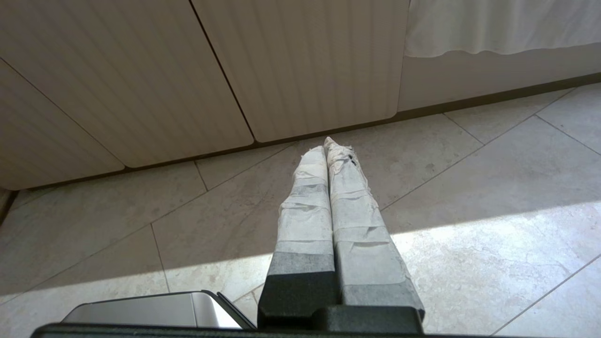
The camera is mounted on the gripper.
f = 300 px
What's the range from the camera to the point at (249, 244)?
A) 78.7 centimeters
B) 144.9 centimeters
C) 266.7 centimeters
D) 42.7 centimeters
A
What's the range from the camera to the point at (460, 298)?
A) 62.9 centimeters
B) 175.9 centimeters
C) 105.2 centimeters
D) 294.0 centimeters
A
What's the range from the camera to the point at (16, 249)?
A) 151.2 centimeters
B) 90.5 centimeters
B
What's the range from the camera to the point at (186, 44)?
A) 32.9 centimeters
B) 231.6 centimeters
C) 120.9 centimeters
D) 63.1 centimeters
D
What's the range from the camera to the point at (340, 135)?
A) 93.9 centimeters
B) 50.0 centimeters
A
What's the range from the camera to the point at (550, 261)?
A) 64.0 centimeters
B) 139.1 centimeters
A
